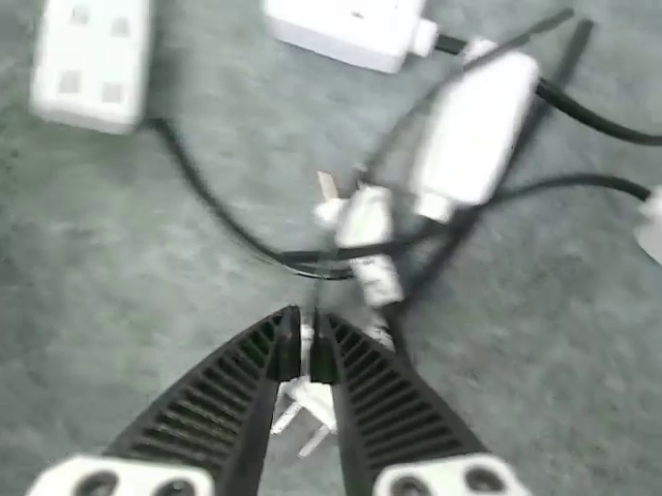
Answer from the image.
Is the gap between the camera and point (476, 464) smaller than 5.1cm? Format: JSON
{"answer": false}
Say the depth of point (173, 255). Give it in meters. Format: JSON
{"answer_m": 0.168}
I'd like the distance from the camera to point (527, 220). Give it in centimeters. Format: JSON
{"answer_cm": 16.9}
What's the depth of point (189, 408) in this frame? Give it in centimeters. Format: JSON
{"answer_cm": 8.8}
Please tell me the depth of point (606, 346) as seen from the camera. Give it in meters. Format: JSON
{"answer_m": 0.167}
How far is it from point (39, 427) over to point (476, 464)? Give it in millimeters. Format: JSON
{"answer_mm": 159}
